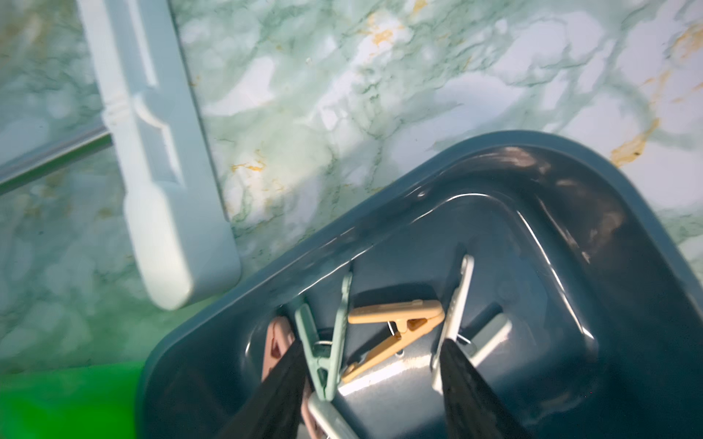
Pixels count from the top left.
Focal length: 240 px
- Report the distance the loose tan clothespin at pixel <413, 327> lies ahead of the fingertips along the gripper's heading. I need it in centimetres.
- Approx. 4.2 centimetres
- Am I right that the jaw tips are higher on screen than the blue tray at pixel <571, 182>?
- No
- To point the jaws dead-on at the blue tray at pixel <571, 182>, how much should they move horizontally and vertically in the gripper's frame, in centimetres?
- 8.5 centimetres to the right, 5.3 centimetres up
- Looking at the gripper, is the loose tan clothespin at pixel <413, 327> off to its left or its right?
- Right
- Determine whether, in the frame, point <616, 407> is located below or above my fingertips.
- Below
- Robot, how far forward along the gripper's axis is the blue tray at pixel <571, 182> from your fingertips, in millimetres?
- Approx. 36 millimetres
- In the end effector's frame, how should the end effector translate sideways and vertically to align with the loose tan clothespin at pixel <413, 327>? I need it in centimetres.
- 2.8 centimetres to the right, 3.5 centimetres down
